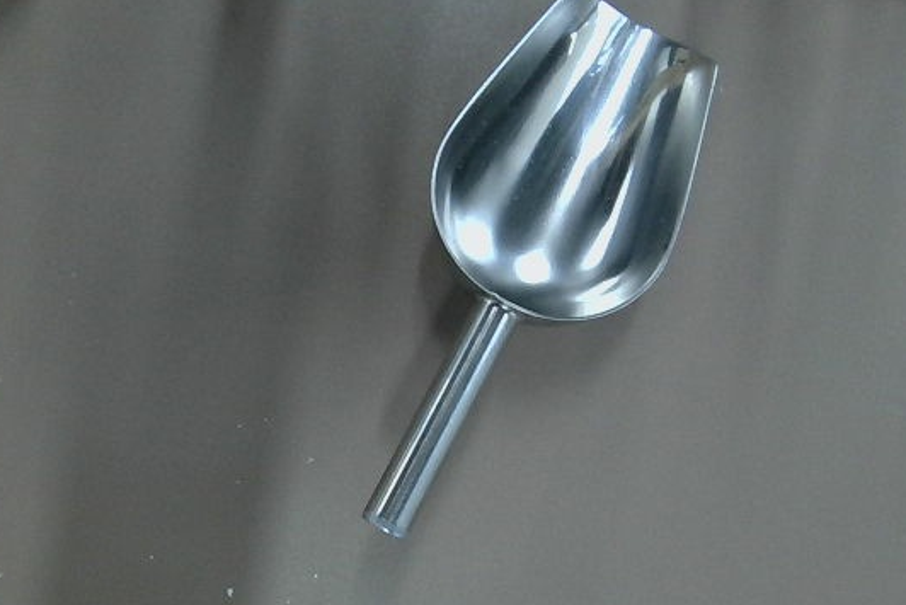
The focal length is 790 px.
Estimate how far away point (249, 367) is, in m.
0.34
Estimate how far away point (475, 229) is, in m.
0.30
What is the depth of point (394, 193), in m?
0.34
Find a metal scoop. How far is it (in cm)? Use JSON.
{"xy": [561, 178], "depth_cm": 31.3}
